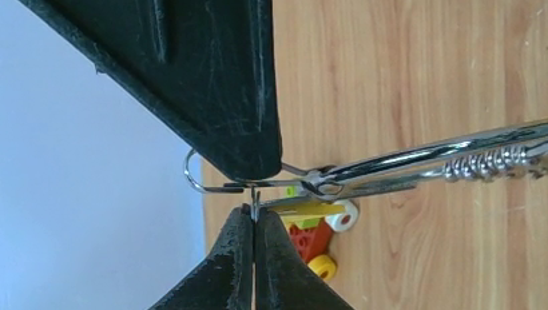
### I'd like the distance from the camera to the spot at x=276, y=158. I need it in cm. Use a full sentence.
The range from the camera to the spot at x=276, y=158 is 13.4 cm.

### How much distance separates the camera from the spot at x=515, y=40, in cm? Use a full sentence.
Seen from the camera, the spot at x=515, y=40 lies at a depth of 36.5 cm.

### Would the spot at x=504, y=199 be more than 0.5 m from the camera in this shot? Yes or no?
no

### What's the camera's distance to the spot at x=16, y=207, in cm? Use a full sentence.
The spot at x=16, y=207 has a depth from the camera of 63.7 cm.

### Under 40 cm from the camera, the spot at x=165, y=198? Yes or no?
no

